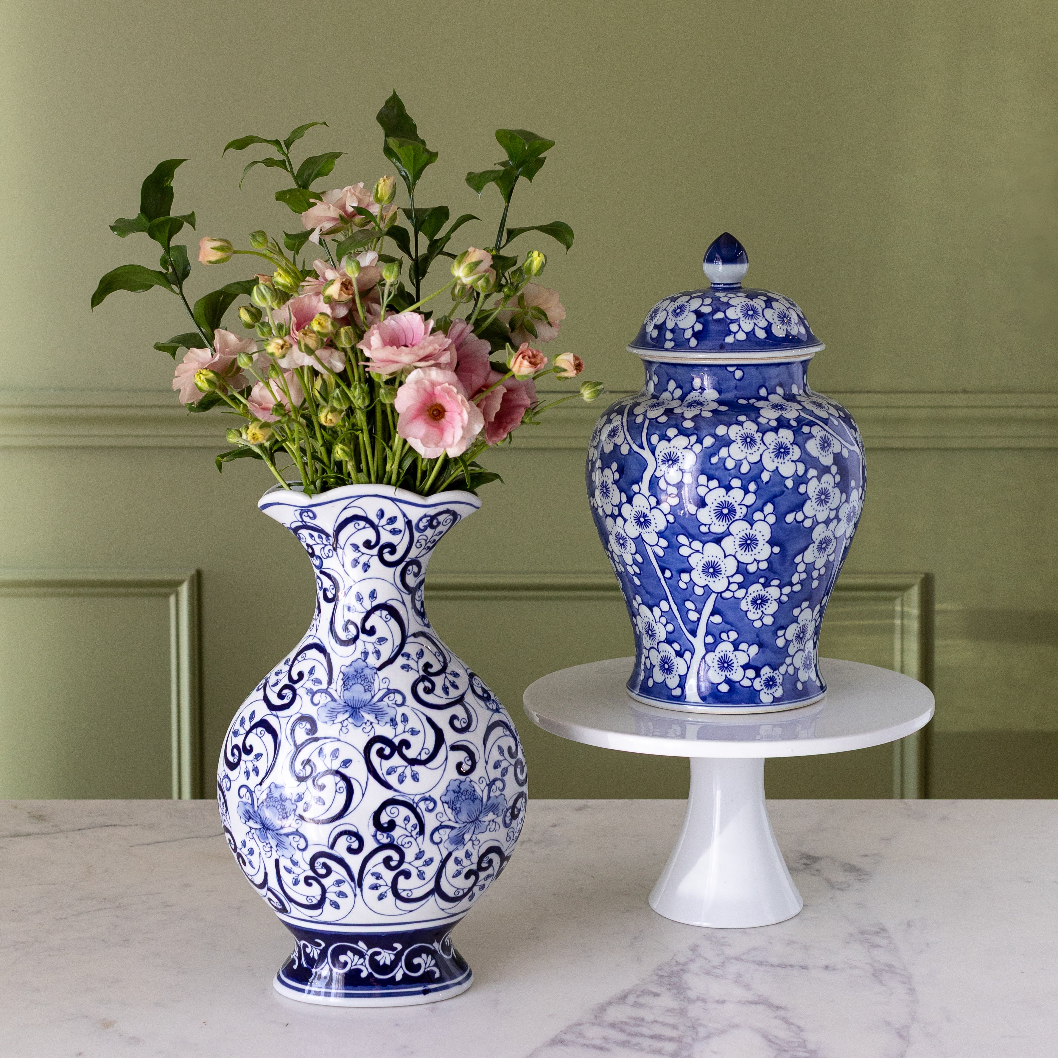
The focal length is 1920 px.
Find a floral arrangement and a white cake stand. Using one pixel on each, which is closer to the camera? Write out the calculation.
Floral arrangement: pixel (363, 321), depth ~ 127.0 cm
White cake stand: pixel (728, 772), depth ~ 148.5 cm
Comparison: 127.0 < 148.5
Closer to the camera: floral arrangement
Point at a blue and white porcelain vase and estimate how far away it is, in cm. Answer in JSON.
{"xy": [369, 764], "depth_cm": 128.2}
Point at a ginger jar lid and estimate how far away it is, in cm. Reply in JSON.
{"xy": [726, 318], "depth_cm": 145.4}
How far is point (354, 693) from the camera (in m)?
1.298
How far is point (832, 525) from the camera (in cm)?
143.9
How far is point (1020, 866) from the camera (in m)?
1.594
